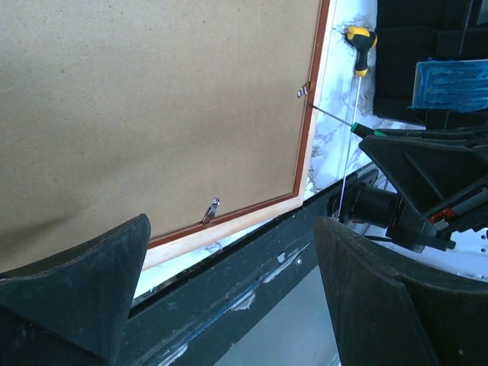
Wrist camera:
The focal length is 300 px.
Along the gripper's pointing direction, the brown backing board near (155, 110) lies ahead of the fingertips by 6.5 centimeters.
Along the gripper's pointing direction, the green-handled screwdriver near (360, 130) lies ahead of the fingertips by 13.2 centimeters.
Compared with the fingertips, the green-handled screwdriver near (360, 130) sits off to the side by 11.0 centimeters right.
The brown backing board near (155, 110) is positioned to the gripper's left.
